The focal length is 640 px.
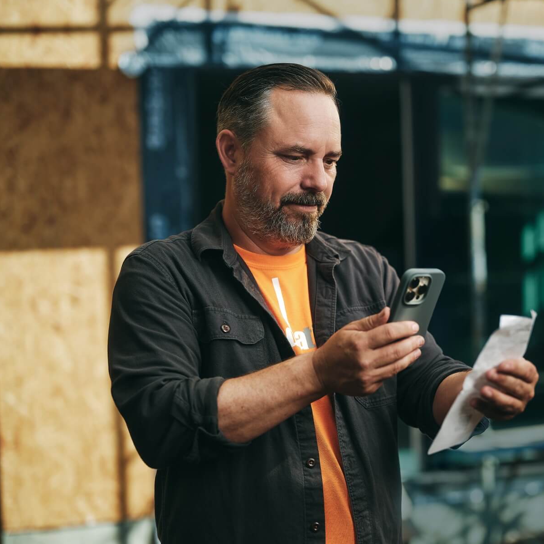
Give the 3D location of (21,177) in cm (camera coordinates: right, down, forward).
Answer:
(-163, -62, 414)

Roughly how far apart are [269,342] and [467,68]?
362 cm

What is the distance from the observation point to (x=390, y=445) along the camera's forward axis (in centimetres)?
184

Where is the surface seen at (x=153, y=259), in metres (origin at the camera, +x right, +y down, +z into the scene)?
(-0.31, -0.03, 1.68)

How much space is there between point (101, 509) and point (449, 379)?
3.28 m

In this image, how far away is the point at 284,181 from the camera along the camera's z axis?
70.3 inches

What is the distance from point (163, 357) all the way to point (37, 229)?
296 centimetres

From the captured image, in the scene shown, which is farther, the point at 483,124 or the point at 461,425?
the point at 483,124

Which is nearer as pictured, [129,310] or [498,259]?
[129,310]

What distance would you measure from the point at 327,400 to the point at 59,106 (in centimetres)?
323

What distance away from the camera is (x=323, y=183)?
178 cm

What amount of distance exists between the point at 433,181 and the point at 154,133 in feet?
6.92

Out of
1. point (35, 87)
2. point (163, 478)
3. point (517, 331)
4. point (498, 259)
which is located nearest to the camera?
point (517, 331)

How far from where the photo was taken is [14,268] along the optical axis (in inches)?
163

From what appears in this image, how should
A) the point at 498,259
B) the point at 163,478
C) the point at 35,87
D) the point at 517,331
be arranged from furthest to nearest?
the point at 498,259
the point at 35,87
the point at 163,478
the point at 517,331

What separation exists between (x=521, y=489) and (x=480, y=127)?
2800 mm

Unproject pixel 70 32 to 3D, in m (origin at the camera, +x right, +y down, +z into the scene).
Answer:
(-1.33, -1.58, 4.19)

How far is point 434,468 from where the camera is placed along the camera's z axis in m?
4.76

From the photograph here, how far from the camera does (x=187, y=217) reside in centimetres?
436

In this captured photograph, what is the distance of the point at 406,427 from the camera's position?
15.9ft

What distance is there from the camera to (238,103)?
6.15 feet

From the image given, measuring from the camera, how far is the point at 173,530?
166cm

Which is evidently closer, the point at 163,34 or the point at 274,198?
the point at 274,198
